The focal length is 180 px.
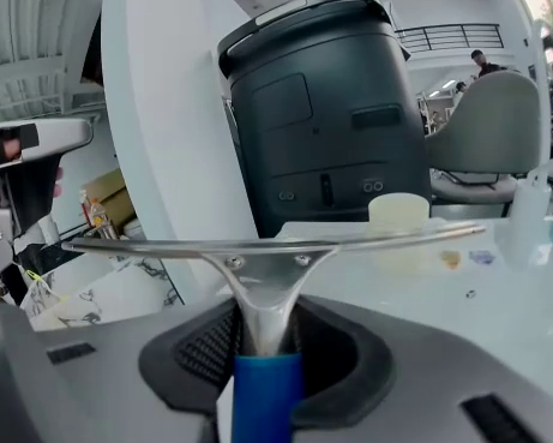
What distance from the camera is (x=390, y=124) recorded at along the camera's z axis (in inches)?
13.47

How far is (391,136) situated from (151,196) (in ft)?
1.773

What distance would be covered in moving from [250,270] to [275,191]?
43.3cm

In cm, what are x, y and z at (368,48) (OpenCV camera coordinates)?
(21.8, -38.7, 28.4)

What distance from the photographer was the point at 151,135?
26.8 centimetres

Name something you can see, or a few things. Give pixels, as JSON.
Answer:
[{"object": "squeegee", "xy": [276, 252]}]

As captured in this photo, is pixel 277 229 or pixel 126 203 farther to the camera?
pixel 126 203

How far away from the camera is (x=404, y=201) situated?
0.789ft

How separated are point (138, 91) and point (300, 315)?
1.351 feet

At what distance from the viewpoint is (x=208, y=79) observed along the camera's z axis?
363mm

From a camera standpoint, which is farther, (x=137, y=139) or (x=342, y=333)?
(x=137, y=139)

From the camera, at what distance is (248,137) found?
19.45 inches

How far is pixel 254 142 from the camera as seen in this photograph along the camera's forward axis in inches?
19.29

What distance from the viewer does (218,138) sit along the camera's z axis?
41.0cm

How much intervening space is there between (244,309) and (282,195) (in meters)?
0.445

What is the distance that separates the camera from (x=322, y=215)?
493mm

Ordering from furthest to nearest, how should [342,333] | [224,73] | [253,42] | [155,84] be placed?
[224,73]
[253,42]
[155,84]
[342,333]

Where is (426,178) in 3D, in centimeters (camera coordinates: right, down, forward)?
(38.5, -10.3, 38.2)
